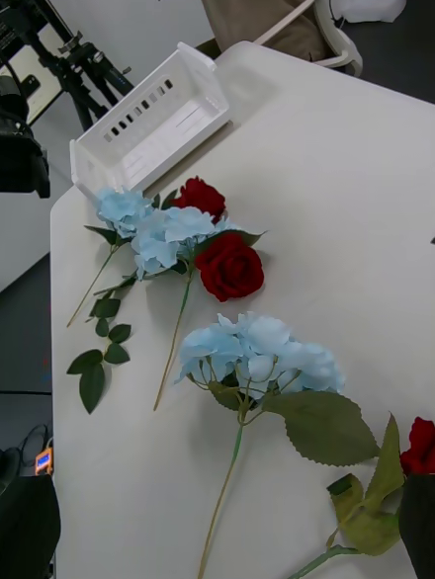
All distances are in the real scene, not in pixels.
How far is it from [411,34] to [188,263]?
2037 millimetres

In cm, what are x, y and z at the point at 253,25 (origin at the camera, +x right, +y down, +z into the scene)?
(10.1, -74.0, 108.4)

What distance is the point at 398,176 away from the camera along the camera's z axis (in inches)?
19.41

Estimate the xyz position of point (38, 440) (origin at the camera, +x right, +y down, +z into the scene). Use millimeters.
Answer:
(-855, 720, 1835)

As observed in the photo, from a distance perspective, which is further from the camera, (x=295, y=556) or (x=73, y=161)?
(x=73, y=161)

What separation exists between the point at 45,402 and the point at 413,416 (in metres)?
1.99

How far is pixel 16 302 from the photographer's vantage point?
9.116 ft

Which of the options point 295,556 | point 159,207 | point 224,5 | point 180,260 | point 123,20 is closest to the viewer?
point 295,556

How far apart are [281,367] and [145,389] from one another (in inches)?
9.53

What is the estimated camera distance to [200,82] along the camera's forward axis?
88.6 centimetres

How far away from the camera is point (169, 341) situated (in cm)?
55.8

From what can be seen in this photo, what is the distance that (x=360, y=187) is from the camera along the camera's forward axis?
0.52 metres

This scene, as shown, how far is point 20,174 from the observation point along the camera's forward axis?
422 millimetres

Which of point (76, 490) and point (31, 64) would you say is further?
point (31, 64)

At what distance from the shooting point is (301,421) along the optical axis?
1.135 ft

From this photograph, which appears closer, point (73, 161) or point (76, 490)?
point (76, 490)

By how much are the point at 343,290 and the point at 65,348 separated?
0.50m

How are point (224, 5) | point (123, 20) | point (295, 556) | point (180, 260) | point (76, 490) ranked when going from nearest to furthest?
point (295, 556) → point (76, 490) → point (180, 260) → point (224, 5) → point (123, 20)

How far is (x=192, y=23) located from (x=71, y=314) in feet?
6.87

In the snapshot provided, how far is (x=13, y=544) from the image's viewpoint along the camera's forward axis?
7.9cm

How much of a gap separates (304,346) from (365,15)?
99.01 inches

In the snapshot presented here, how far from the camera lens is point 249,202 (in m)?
0.63

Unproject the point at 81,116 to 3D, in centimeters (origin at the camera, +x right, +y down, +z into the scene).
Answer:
(-42.0, -53.6, 120.2)
